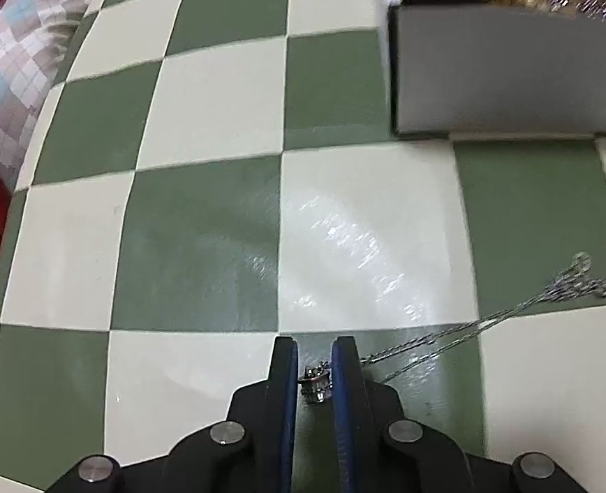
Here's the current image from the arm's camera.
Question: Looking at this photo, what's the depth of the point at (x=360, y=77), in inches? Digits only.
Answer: 7.8

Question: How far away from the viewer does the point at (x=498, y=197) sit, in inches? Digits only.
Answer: 6.5

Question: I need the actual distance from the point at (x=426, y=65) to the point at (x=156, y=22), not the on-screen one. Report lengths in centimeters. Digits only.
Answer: 19.6

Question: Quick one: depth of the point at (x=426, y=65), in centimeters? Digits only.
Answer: 14.1

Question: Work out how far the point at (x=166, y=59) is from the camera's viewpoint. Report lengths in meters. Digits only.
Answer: 0.229

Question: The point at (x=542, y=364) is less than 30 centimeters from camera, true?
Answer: Yes.

